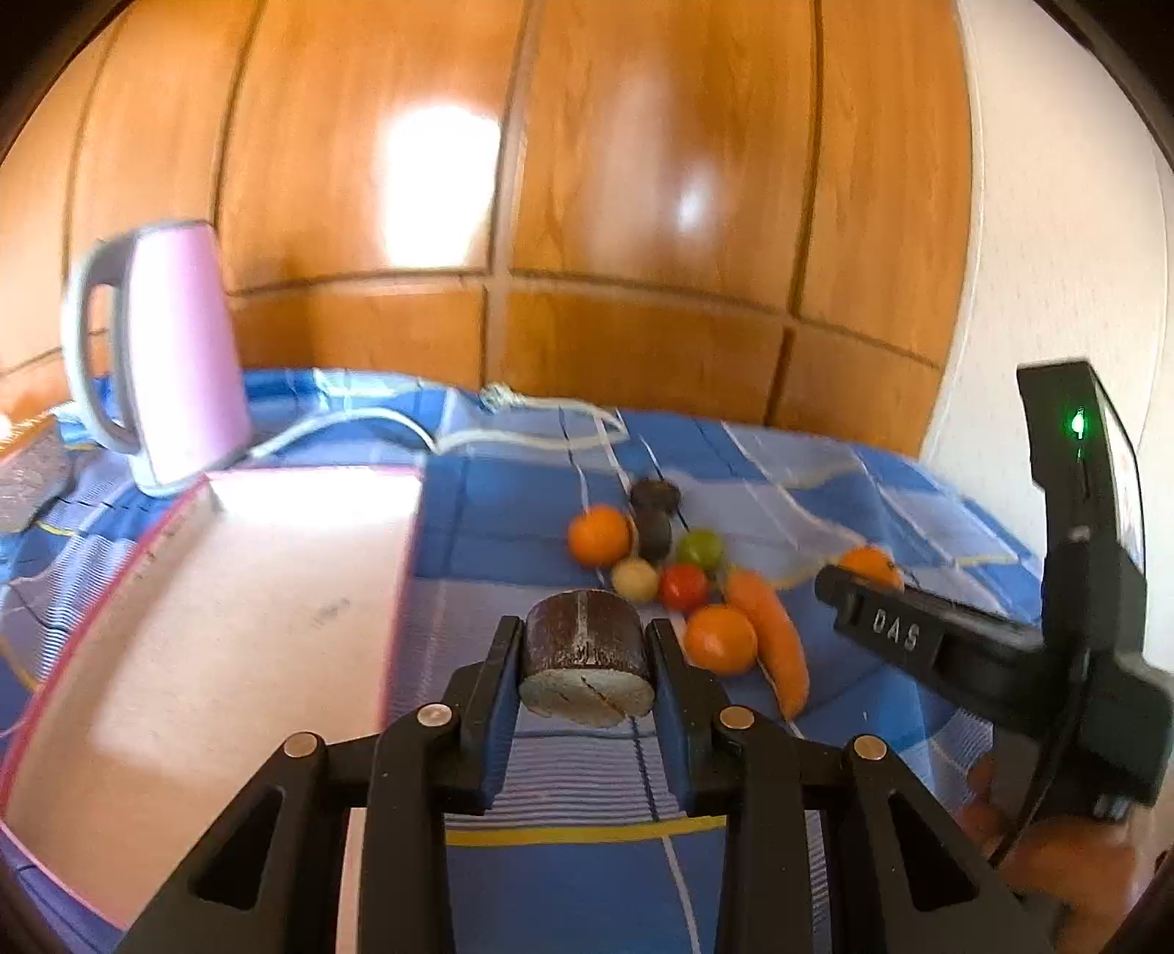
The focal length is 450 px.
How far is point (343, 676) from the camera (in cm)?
17.4
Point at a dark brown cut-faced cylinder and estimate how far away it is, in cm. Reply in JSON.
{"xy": [585, 661], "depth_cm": 9.5}
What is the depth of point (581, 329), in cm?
49.7
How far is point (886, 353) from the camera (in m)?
0.56
